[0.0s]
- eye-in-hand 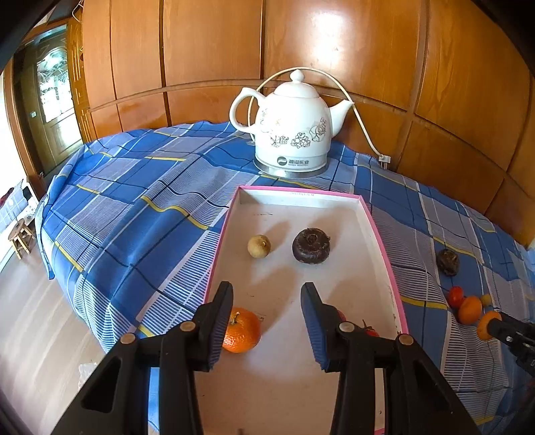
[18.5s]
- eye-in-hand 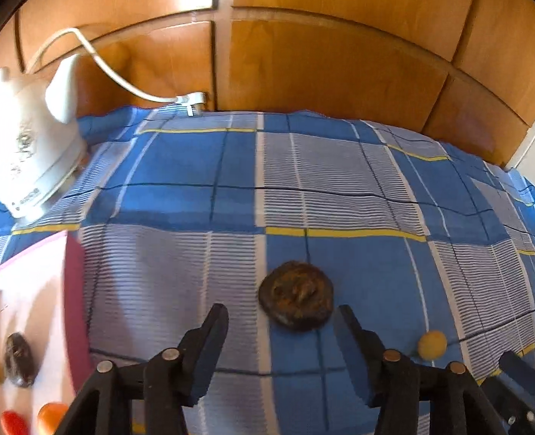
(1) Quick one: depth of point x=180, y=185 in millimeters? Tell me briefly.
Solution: It's about 212 mm away.
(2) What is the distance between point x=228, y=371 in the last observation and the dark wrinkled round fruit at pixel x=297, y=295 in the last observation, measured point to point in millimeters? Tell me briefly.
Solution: Somewhere around 63 mm.
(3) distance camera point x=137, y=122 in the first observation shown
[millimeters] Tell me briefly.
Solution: Somewhere near 678 mm.
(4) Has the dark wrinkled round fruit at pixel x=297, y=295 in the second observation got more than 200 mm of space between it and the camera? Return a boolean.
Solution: false
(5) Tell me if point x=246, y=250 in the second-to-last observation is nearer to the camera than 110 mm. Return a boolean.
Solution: false
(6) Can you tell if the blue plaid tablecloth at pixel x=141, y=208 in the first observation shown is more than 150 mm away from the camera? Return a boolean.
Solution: true
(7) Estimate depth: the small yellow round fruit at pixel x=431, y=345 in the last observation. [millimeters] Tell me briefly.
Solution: 118 mm from the camera.
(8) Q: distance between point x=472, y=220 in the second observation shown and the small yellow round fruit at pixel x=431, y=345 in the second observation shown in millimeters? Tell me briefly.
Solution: About 213 mm apart.
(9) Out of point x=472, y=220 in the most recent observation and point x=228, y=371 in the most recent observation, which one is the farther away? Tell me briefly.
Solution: Point x=472, y=220 in the most recent observation is farther.
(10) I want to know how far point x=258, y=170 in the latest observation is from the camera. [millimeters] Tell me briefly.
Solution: 236 mm, roughly.
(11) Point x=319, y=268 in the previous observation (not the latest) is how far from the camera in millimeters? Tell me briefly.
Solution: It's 230 mm away.
